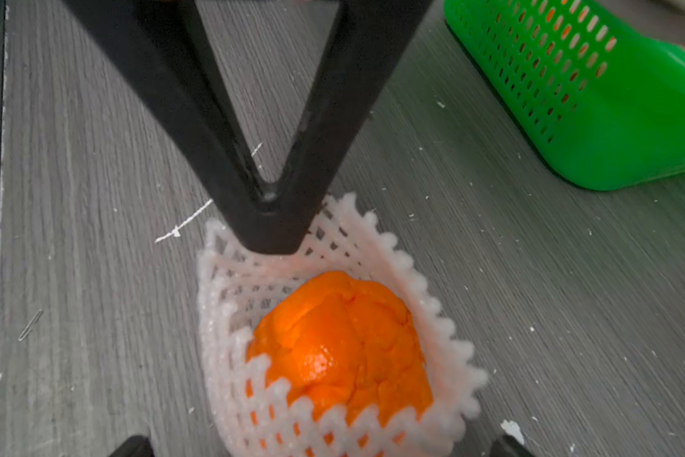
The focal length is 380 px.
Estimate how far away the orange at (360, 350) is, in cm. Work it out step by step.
Real size ≈ 4.1 cm
Endpoints: (303, 397), (410, 311)
Apparent size = √((410 − 303)² + (397 − 311)²) = 137 px
Depth = focal length × real size / apparent size = 380 × 4.1 / 137 = 11.4 cm
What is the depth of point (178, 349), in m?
0.158
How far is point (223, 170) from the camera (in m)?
0.087
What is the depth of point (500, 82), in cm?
26.4
